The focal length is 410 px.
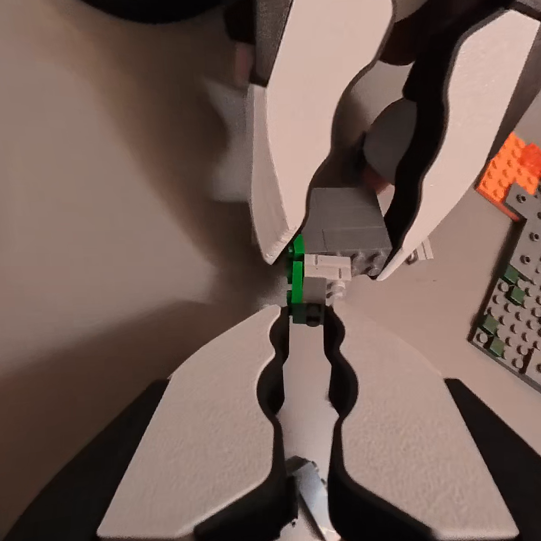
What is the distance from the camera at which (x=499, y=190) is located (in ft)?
0.743

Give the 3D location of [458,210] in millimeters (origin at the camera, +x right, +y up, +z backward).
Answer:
(103, 29, -222)

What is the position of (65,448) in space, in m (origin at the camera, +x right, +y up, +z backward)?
(-0.071, -0.064, -0.143)

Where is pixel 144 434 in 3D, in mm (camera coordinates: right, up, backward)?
(-24, -33, -79)

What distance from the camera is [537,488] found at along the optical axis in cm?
6.1

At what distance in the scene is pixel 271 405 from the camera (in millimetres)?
99

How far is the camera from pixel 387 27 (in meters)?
0.122

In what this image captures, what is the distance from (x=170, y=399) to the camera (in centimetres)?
8.8

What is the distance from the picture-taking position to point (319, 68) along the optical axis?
12.2 centimetres

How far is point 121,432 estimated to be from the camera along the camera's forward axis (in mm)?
79

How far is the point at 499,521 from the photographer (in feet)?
0.184

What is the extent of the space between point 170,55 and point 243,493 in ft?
0.647

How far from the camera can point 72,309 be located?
6.32 inches
